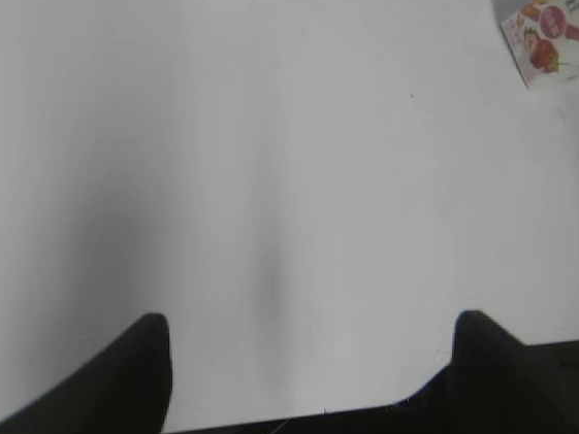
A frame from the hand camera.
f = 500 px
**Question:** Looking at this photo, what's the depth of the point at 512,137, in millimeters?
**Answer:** roughly 308 mm

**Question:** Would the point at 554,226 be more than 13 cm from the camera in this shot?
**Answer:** yes

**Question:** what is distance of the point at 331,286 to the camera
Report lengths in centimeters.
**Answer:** roughly 29.0 cm

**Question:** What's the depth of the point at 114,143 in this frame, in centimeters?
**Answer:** roughly 30.5 cm

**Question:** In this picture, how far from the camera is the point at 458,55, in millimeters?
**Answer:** roughly 318 mm

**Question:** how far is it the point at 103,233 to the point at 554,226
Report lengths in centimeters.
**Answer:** roughly 26.5 cm

